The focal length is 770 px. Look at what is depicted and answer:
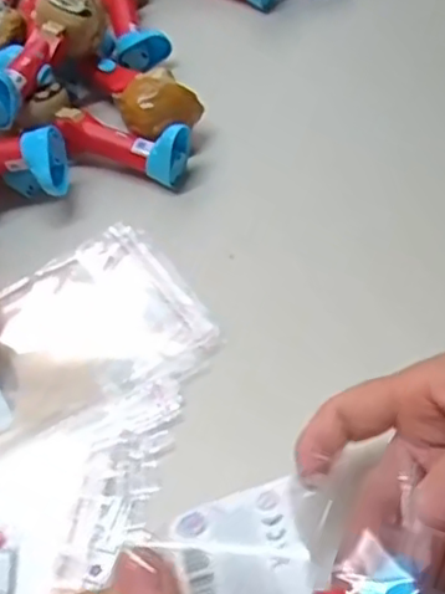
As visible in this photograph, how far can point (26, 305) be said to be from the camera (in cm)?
42.8

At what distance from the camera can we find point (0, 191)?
47.0 centimetres

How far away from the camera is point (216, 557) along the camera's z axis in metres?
0.248

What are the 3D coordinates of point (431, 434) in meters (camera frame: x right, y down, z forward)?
(0.082, 0.054, 0.295)

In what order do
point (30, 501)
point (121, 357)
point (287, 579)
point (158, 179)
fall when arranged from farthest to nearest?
point (158, 179) → point (121, 357) → point (30, 501) → point (287, 579)

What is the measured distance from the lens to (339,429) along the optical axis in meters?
0.302

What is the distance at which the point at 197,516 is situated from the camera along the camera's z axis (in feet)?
0.848

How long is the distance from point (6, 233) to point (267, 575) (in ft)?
0.944

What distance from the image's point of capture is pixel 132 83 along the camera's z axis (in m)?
0.472

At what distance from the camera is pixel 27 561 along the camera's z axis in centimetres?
33.4

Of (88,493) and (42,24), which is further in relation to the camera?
(42,24)

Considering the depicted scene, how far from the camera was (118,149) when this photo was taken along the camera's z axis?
46.9 cm

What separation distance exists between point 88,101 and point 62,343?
0.647 feet

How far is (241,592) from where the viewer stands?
0.243 meters

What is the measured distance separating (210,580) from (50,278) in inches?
9.07

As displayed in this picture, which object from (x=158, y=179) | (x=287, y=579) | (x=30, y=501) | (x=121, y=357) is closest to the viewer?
(x=287, y=579)

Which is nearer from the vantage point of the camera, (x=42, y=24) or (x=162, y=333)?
(x=162, y=333)

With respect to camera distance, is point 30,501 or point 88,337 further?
point 88,337

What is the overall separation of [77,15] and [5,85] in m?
0.085

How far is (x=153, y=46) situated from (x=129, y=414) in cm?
27.7

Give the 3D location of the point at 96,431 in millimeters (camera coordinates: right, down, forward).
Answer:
(-58, 63, 370)

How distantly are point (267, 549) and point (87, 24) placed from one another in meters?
0.364

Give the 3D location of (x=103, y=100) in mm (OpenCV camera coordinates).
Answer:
(-79, -133, 529)
